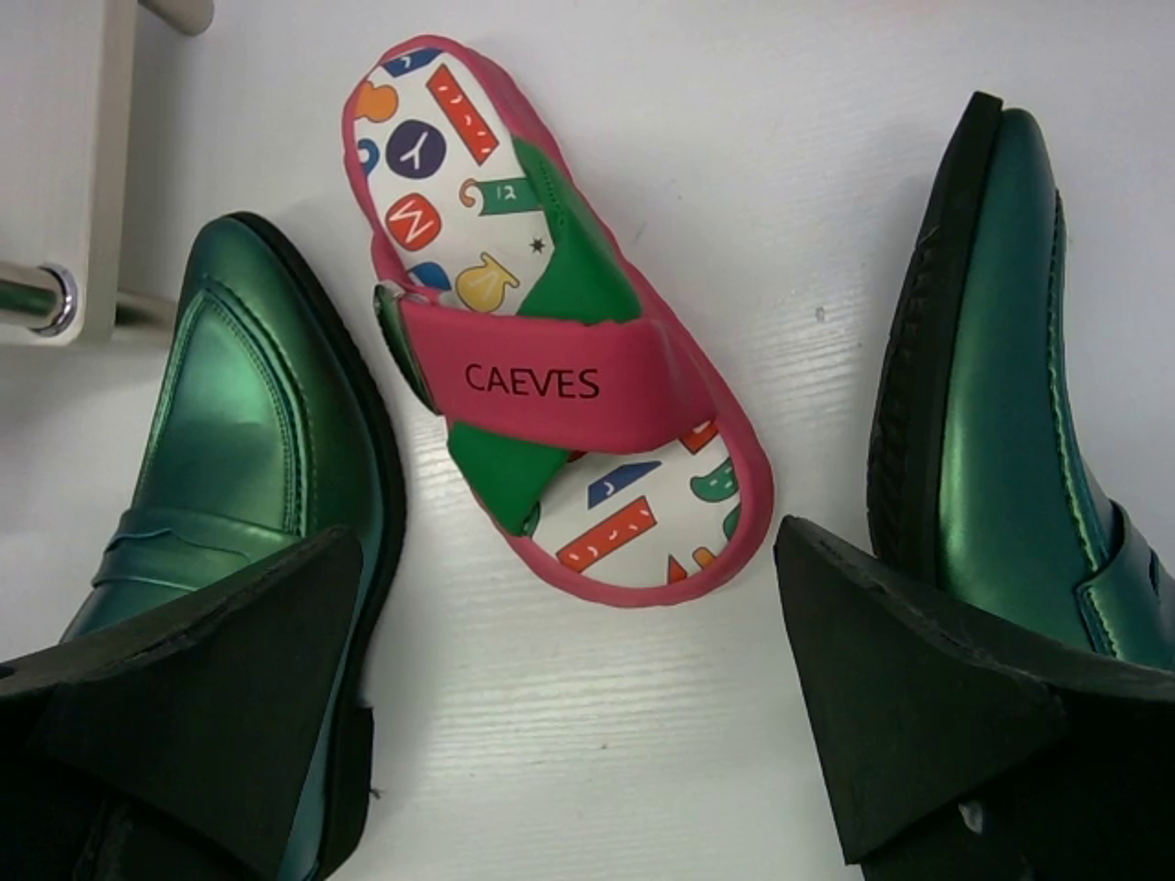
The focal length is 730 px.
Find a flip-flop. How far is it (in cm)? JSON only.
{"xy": [601, 439], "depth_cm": 23.0}
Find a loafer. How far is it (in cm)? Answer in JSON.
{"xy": [270, 448], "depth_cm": 29.2}
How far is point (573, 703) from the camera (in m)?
0.31
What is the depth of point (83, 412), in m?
0.38
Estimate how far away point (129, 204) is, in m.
0.37
